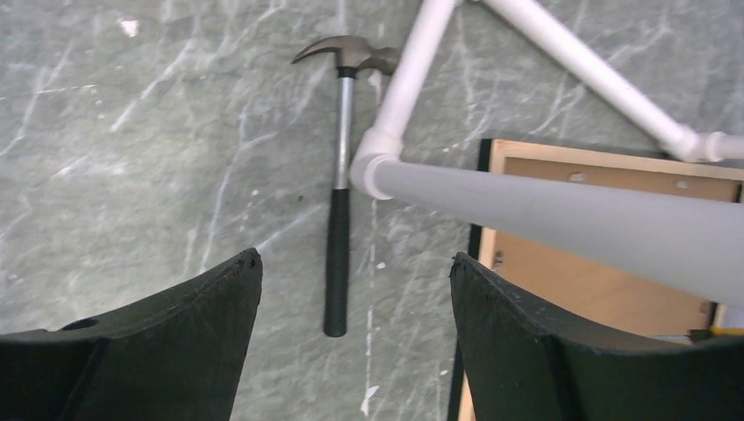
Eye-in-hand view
Sideways move to line up with the silver shaft at (345, 114), please. Roughly is fine. Answer in a sentence.
Answer: That's 16 millimeters to the left.
To grab the white plastic pipe at (597, 225), do I steer left or right? Tell me briefly.
Answer: Right for the white plastic pipe at (597, 225).
Measured only along the gripper's pointing direction, how far away from the fingertips is the silver shaft at (345, 114)? Roughly is fine. Tell me briefly.
Answer: Close to 167 millimeters.
